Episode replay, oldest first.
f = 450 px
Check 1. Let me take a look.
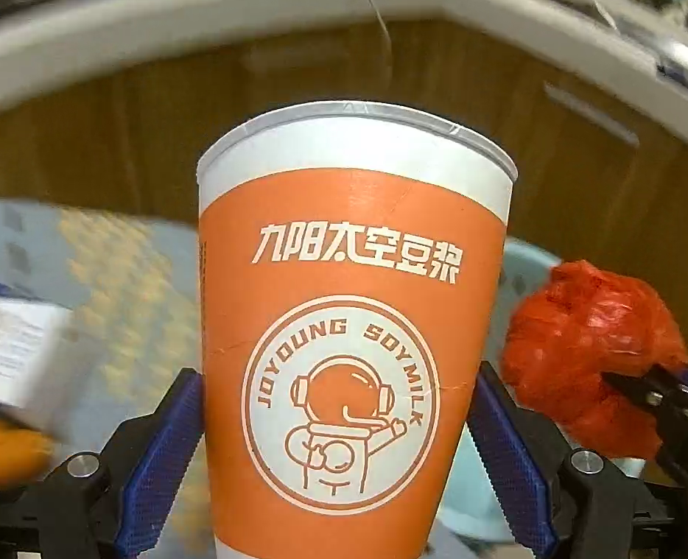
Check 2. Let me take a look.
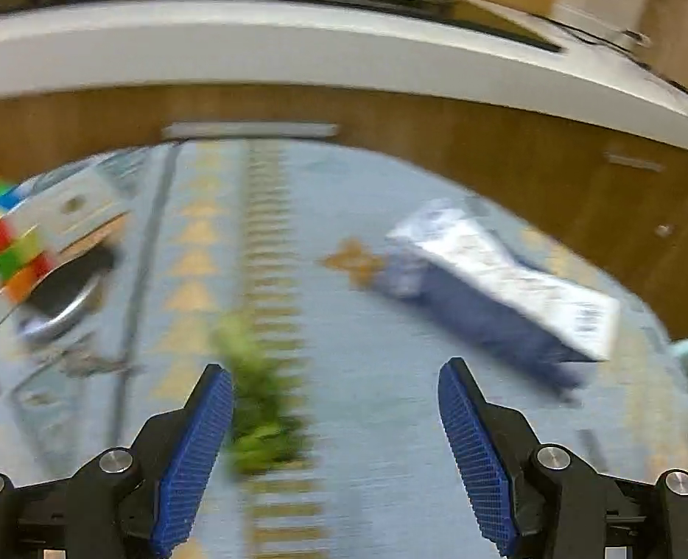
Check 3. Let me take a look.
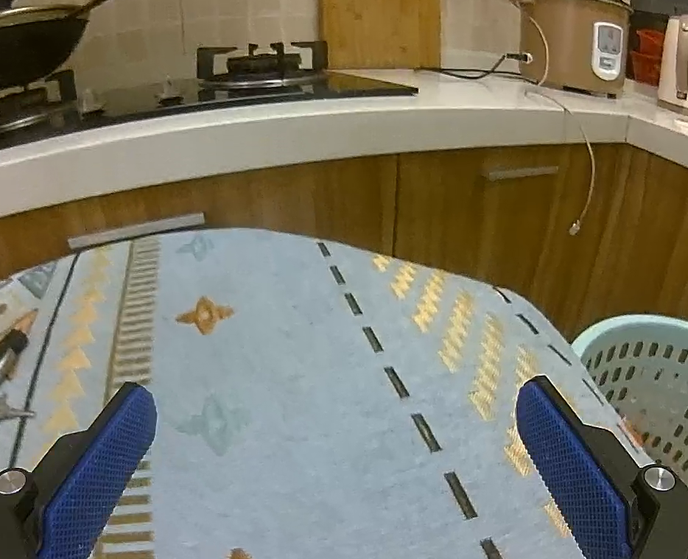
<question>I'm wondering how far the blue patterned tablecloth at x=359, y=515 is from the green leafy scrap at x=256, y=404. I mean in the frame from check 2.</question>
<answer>6.4 cm</answer>
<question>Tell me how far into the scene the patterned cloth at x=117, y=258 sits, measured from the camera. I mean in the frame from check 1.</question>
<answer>24.4 cm</answer>
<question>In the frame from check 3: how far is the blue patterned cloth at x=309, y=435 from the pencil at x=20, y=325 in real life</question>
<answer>25.4 cm</answer>
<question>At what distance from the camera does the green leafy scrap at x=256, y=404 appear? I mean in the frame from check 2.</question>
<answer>18.5 cm</answer>
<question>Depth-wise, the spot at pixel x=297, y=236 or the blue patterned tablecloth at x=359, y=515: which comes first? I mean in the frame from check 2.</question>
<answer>the blue patterned tablecloth at x=359, y=515</answer>
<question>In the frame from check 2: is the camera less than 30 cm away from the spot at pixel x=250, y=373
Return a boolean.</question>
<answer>true</answer>
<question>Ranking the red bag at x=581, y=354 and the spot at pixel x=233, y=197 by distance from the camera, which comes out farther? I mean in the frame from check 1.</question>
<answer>the red bag at x=581, y=354</answer>
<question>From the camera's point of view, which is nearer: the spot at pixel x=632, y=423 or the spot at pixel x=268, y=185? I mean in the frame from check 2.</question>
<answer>the spot at pixel x=632, y=423</answer>
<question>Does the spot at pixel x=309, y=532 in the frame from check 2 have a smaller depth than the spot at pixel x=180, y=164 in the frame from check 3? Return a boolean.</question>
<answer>true</answer>
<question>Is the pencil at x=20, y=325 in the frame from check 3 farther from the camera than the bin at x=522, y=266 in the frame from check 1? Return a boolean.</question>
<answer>false</answer>
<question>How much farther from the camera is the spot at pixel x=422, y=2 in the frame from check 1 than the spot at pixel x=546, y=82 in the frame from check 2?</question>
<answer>14.5 cm</answer>
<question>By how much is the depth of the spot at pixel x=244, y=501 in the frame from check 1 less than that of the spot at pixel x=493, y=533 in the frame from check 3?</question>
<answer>7.9 cm</answer>
